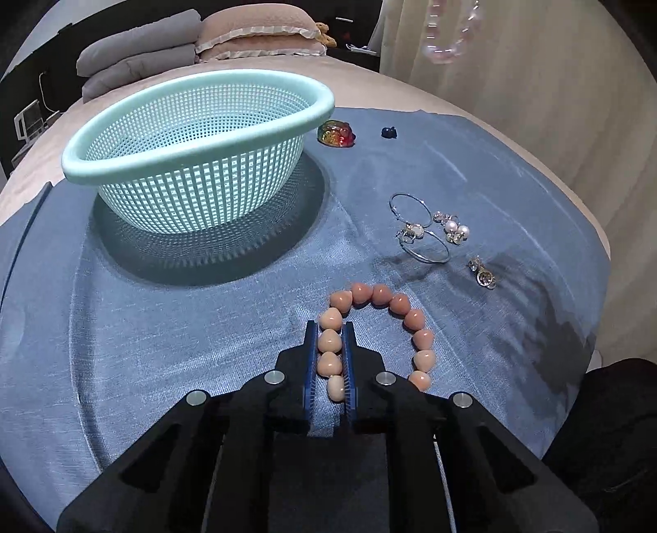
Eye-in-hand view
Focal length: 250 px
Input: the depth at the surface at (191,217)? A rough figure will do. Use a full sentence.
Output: Measured from the camera, the surface at (191,217) is 129 mm away.
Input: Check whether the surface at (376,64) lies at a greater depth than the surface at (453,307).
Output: yes
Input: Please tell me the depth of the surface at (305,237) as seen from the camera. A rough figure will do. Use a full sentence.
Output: The distance between the lens and the surface at (305,237) is 169 mm.
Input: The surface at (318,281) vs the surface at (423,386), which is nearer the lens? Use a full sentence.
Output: Of the surface at (318,281) and the surface at (423,386), the camera is closer to the surface at (423,386).
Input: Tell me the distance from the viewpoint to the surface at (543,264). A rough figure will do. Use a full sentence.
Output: The depth of the surface at (543,264) is 203 mm.
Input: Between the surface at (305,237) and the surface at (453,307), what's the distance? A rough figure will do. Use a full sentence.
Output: A string stretched from the surface at (305,237) to the surface at (453,307) would measure 111 mm.
